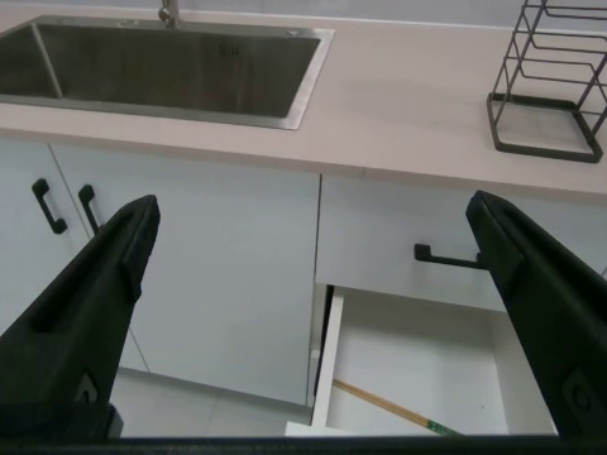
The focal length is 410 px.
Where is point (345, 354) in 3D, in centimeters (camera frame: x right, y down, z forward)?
(7.4, 23.1, 75.8)

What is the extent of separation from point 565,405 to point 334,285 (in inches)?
22.38

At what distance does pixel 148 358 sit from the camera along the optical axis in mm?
908

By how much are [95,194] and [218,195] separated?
0.197 m

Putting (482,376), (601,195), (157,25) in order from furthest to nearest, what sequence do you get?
1. (157,25)
2. (482,376)
3. (601,195)

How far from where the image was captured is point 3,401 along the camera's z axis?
0.205 feet

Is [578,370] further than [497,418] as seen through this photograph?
No

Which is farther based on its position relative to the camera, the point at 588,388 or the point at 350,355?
the point at 350,355

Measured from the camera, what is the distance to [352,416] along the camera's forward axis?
2.241ft

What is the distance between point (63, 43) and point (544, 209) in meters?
1.000

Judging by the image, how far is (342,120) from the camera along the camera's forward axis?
1.900ft

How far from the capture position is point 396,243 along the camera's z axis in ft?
1.904

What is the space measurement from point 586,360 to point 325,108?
56.1 centimetres

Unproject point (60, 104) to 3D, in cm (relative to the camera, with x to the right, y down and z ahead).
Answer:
(-35.8, -18.1, 59.7)

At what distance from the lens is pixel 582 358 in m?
0.083

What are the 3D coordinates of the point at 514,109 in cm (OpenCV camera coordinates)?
(29.9, -16.9, 61.1)

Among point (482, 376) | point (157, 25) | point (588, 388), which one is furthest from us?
point (157, 25)

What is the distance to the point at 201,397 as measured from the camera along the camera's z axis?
1015 mm

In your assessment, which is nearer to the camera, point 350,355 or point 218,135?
point 218,135

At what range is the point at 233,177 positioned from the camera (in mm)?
548

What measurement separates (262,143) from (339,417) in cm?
45.8

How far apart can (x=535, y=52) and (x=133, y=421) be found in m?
1.178

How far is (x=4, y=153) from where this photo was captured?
0.588 metres
